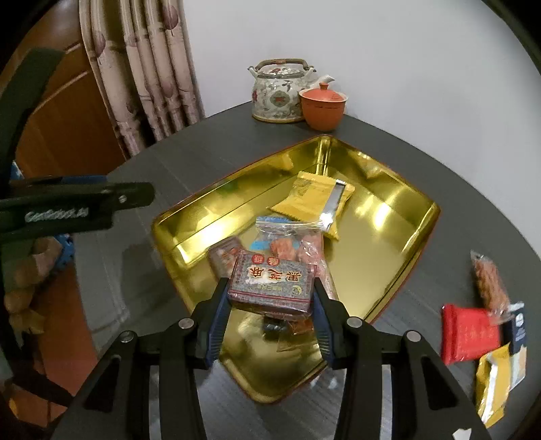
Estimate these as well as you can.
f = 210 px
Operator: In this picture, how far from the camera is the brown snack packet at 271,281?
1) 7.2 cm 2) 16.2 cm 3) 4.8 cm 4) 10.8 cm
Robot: 4
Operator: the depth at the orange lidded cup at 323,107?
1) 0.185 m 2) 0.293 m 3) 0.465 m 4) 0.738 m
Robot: 2
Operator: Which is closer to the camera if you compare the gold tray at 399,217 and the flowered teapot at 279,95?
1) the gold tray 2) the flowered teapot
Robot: 1
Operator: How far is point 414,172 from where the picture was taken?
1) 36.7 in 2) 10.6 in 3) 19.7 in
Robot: 2
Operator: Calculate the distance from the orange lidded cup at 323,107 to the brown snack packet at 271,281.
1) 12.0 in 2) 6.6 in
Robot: 1
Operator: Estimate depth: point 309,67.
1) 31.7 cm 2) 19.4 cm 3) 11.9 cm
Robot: 1
